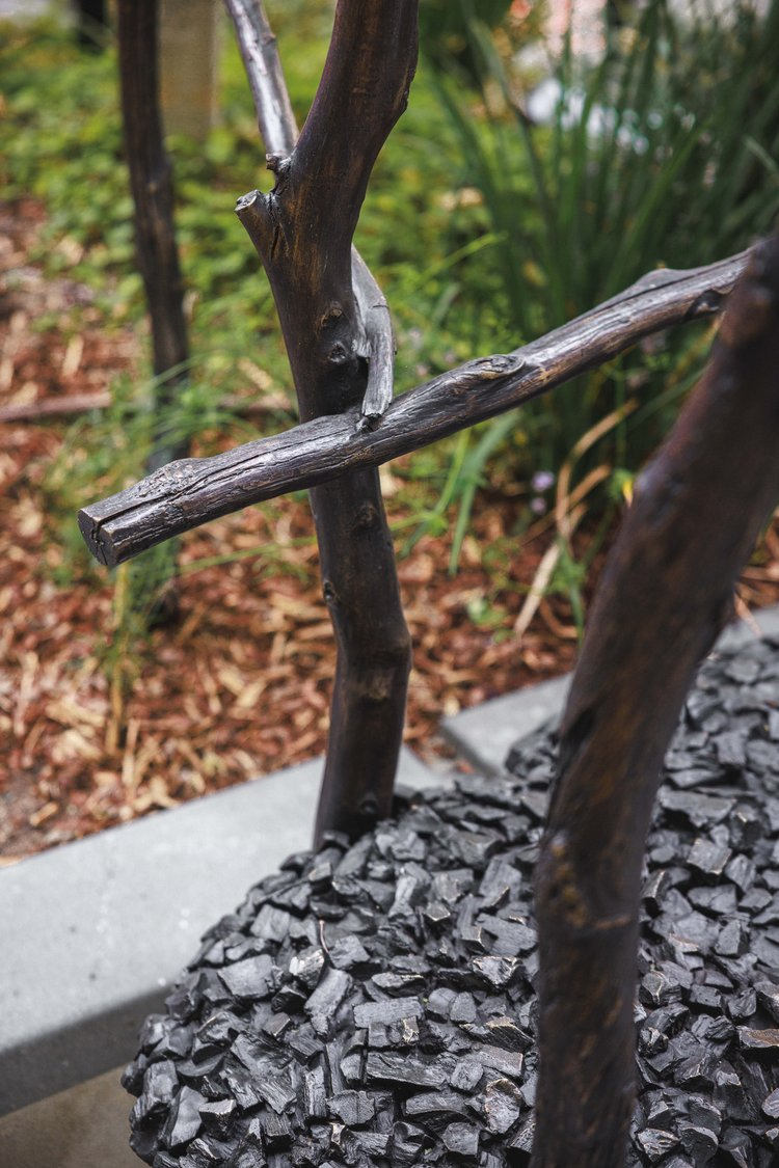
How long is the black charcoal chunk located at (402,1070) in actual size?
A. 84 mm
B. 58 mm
B. 58 mm
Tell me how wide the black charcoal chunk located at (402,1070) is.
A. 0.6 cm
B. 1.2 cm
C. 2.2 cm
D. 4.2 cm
C. 2.2 cm
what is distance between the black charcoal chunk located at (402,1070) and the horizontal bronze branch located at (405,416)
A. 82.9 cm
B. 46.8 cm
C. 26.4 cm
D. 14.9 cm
B. 46.8 cm
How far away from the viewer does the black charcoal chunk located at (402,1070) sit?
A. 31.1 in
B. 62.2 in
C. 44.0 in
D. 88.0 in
C. 44.0 in
